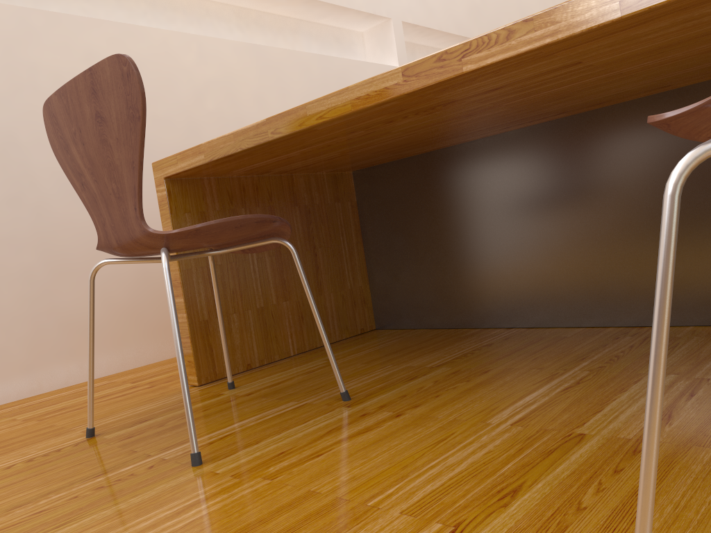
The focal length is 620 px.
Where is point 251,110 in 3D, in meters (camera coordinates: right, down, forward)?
(-0.43, -0.65, 2.57)

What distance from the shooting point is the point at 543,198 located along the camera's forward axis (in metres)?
1.68

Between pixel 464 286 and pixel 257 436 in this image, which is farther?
pixel 464 286

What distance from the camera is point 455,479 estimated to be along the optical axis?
2.62 ft

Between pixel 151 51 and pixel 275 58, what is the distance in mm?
601

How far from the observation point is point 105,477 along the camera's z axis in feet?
3.34

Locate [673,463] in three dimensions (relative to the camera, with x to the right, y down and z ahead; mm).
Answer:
(386, 240, 747)

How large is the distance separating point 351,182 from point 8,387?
4.08 feet

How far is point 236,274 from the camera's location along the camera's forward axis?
1750 millimetres

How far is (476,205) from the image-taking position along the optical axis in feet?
5.97

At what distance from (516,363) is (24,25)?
180 cm

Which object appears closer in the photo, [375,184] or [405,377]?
[405,377]

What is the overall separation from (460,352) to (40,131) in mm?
1474

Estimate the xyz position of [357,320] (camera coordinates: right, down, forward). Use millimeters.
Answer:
(8, 183, 2097)

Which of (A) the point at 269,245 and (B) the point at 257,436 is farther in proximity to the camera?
(A) the point at 269,245

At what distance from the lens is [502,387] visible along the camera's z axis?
1191 millimetres

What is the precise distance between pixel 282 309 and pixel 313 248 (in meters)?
0.23

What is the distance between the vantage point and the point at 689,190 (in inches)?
56.4

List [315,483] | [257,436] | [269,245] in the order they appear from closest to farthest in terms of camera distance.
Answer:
[315,483], [257,436], [269,245]

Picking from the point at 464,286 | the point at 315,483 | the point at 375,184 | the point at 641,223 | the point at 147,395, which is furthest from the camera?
the point at 375,184

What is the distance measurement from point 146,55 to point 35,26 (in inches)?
15.0

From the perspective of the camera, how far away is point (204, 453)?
41.9 inches

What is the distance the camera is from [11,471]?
3.71 feet
